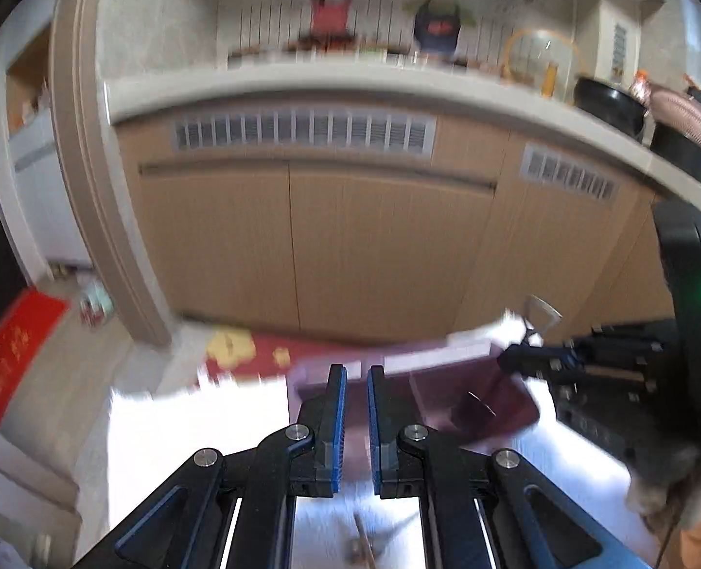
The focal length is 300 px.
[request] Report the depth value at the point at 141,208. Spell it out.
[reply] seventy centimetres
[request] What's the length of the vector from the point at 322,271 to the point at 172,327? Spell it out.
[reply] sixty-five centimetres
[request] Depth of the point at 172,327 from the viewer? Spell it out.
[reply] ninety-seven centimetres
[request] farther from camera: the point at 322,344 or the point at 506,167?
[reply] the point at 322,344
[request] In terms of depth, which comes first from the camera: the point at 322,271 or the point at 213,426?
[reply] the point at 213,426
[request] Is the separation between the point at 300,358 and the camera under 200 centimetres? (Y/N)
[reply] Y
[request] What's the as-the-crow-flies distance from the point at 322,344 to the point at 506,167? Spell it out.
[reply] seventy-nine centimetres
